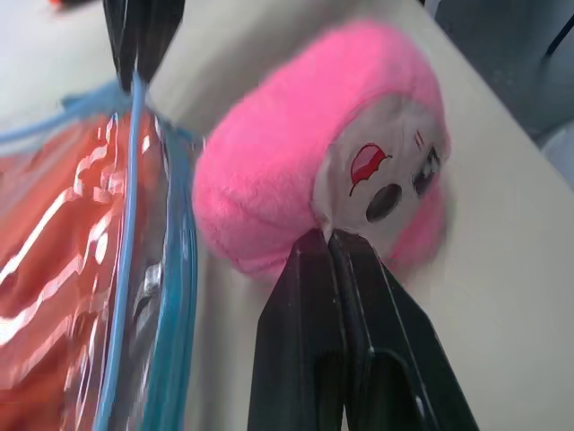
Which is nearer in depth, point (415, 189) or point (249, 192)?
point (249, 192)
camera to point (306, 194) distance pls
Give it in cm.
8.8
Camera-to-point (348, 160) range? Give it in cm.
9.2
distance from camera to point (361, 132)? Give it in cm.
9.1
